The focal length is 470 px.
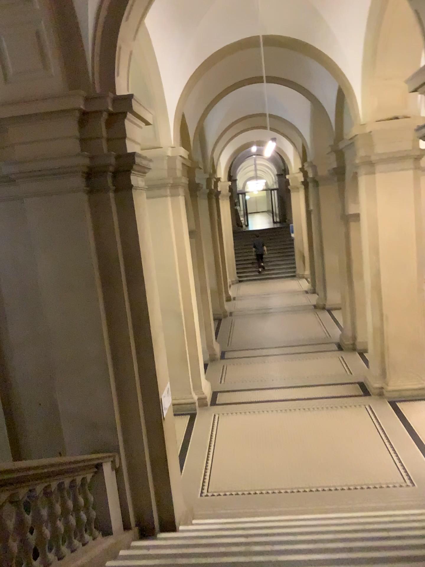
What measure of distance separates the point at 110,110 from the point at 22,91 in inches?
29.0

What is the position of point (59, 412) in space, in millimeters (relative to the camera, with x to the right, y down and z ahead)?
(-1463, 1239, 4508)

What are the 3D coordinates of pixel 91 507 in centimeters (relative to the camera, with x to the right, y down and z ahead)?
(-103, 190, 399)

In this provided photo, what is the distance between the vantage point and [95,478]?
13.3 ft

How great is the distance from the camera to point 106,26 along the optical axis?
161 inches

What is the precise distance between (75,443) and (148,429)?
70cm

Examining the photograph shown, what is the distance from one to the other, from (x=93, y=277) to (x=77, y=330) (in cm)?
51

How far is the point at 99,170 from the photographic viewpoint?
429 cm

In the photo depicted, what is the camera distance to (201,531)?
14.7 feet

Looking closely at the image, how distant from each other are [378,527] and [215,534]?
1466 mm

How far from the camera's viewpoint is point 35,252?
169 inches

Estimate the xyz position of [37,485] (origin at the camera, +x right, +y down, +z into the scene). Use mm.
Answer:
(-1179, 1363, 3176)

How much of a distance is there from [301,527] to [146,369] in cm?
206

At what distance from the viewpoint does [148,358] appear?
186 inches

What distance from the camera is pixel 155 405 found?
479cm

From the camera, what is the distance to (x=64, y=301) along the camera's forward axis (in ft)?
14.1

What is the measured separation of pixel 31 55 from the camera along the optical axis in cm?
391

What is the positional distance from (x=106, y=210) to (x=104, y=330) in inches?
43.7
